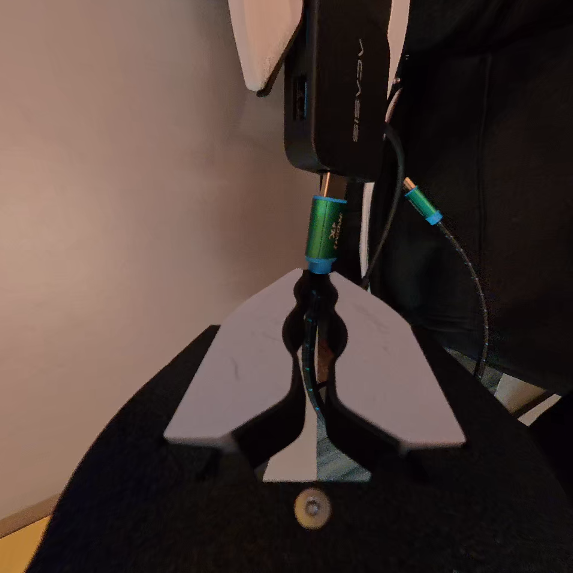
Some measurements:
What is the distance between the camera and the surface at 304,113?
4.2 inches
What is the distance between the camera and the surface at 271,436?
2.7 inches
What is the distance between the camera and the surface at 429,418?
2.5 inches
